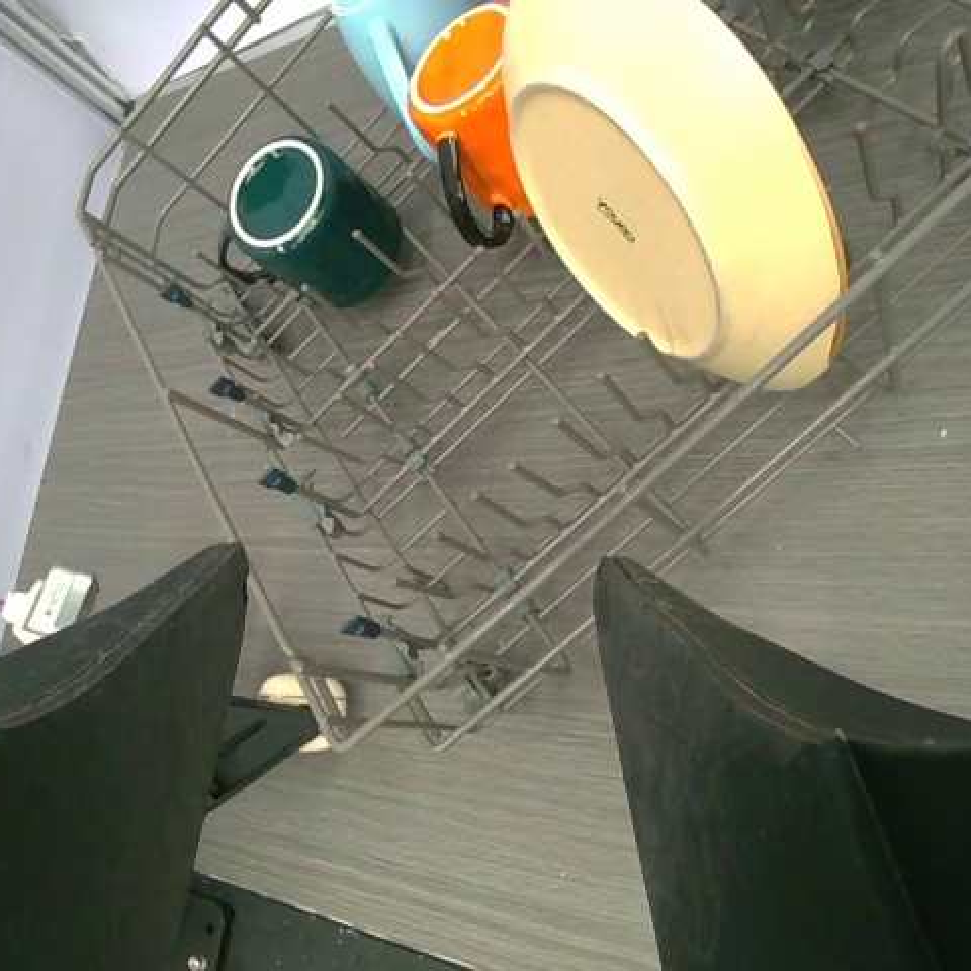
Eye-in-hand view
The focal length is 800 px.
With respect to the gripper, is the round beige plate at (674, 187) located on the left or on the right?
right

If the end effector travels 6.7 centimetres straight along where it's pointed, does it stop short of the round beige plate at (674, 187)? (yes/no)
yes

